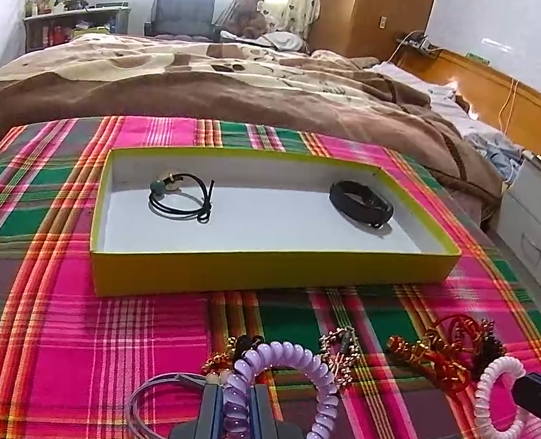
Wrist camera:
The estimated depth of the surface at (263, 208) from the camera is 30.5 cm.
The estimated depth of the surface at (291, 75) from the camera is 119.5 cm.
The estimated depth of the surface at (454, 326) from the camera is 22.9 cm.
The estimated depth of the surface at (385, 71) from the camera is 189.3 cm.
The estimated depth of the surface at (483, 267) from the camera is 32.8 cm.
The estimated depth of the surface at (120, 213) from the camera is 26.0 cm.
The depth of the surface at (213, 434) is 7.9 cm.
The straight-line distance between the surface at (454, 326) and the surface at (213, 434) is 21.5 cm.
